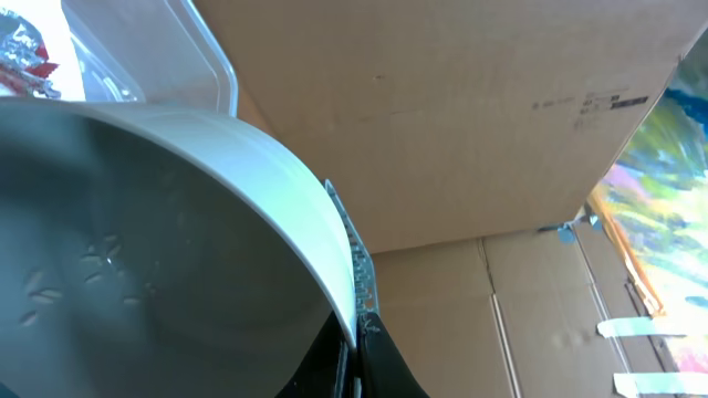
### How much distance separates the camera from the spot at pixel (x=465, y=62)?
~24.4 inches.

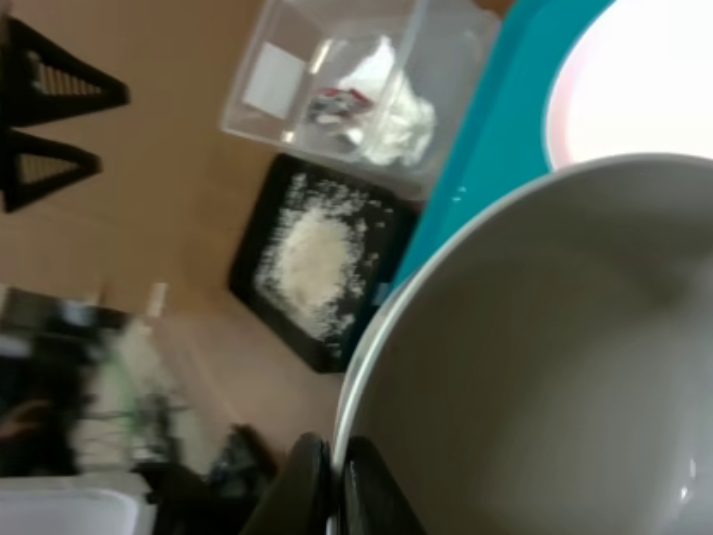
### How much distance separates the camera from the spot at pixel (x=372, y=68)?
~22.7 inches.

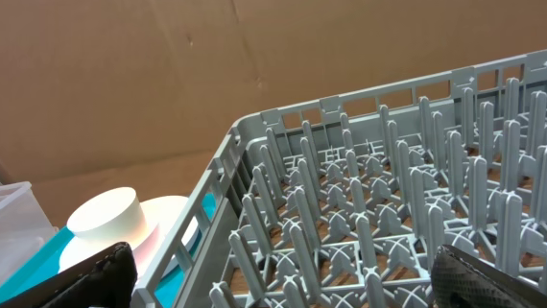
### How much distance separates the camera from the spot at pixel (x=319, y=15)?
~20.5 inches.

